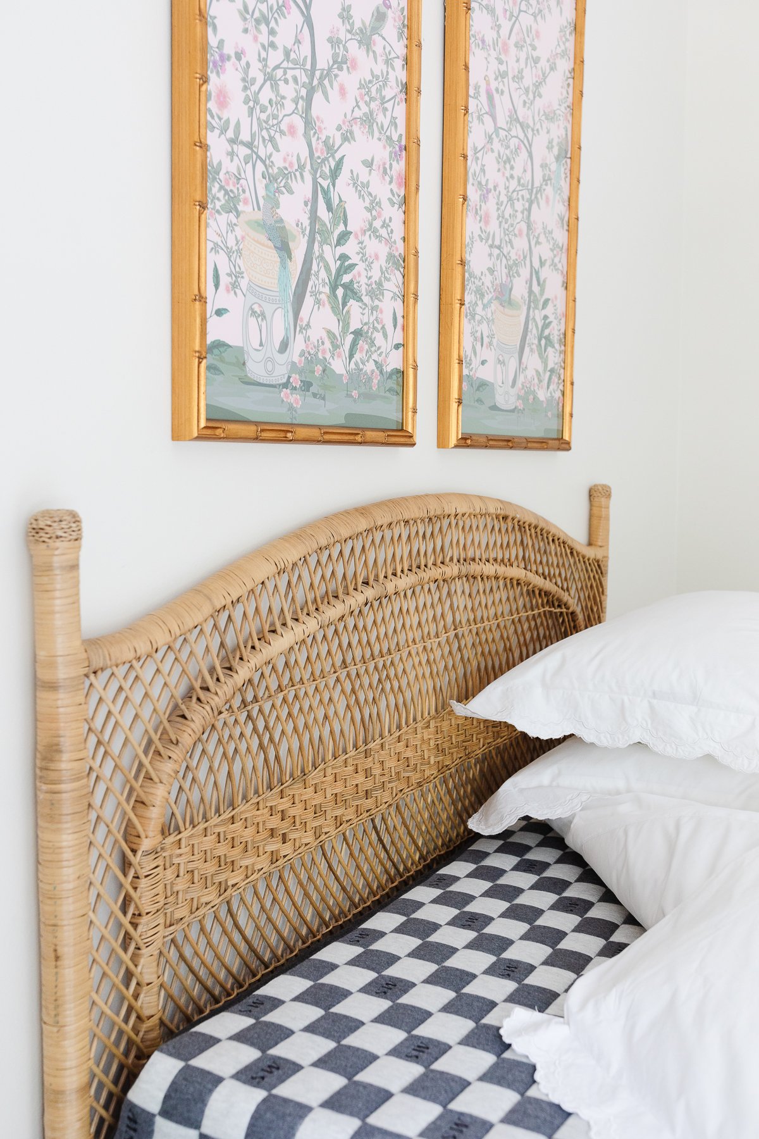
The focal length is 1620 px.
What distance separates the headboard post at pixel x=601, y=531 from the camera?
4496mm
